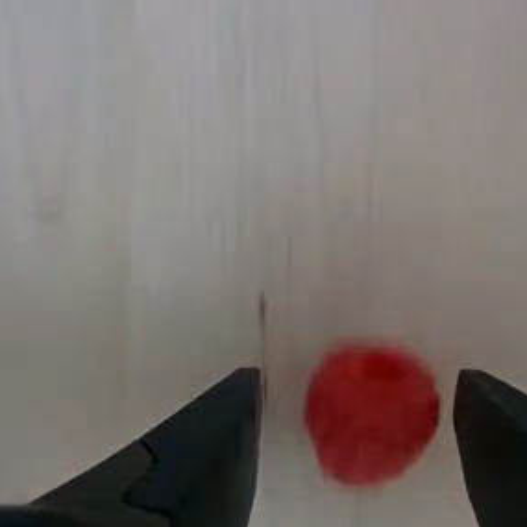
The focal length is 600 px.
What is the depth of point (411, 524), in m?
0.130
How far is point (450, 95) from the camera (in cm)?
12.6
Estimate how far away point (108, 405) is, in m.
0.131
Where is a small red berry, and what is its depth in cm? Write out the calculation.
Position in the image: (372, 413)
Edge pixels: (366, 488), (376, 344)
Size in pixels = √((376 − 366)² + (488 − 344)²) = 144 px
Physical size ≈ 3.0 cm
Distance from the camera = focal length × physical size / size in pixels = 600 × 3.0 / 144 = 12.5 cm
